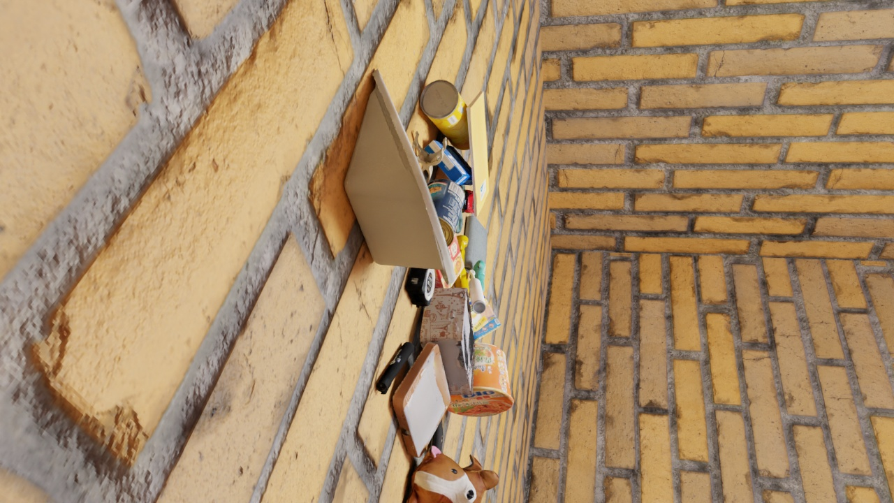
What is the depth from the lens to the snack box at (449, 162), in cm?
120.0
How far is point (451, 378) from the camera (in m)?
1.080
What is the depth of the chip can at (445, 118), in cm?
119.3
